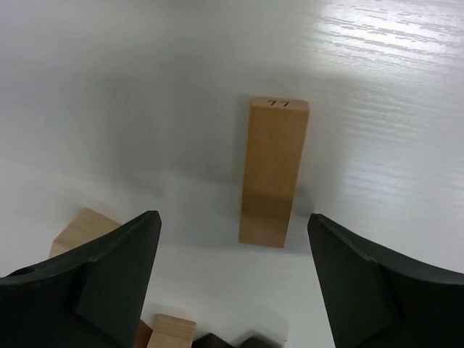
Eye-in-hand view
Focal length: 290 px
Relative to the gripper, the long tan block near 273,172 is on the right.
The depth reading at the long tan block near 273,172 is 0.128 metres.
